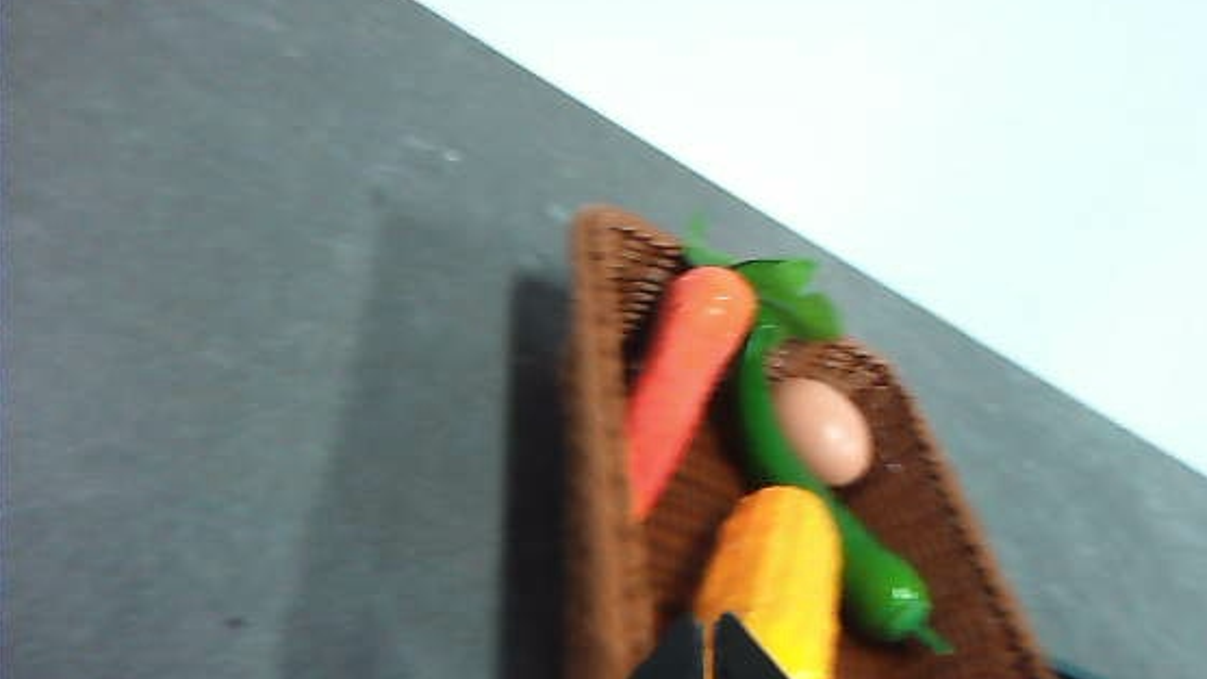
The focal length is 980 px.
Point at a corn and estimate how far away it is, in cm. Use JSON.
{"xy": [773, 580], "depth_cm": 30.9}
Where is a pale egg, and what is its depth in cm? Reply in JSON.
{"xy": [821, 430], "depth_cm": 44.9}
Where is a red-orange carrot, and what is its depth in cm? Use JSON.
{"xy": [682, 382], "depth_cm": 38.5}
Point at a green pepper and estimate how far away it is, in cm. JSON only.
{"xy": [865, 567], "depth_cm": 38.9}
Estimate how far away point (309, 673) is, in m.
0.259
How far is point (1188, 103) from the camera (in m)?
0.799
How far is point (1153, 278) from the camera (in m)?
0.903
